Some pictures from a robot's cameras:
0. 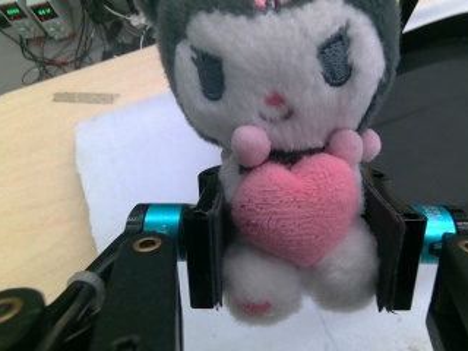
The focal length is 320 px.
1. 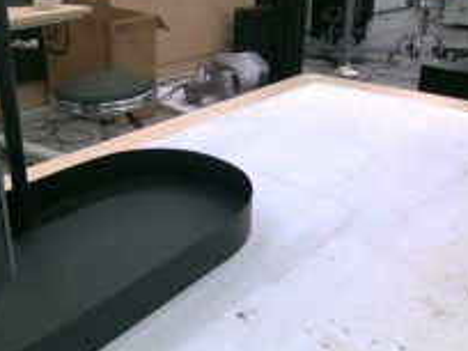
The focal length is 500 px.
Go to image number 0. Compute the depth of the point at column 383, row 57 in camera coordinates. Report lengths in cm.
5.9 cm.

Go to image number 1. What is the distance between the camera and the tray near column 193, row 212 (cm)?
40.3 cm.

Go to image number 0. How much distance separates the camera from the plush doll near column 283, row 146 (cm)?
6.7 cm.

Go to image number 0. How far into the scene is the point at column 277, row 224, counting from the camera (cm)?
6.9 cm.

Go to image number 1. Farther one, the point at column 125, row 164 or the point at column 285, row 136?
The point at column 285, row 136.

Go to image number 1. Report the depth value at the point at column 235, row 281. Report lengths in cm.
32.8 cm.

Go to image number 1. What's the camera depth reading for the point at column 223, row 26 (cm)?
355.1 cm.

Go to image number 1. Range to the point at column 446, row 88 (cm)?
220.1 cm.

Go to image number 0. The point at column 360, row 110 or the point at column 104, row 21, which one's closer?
The point at column 360, row 110.

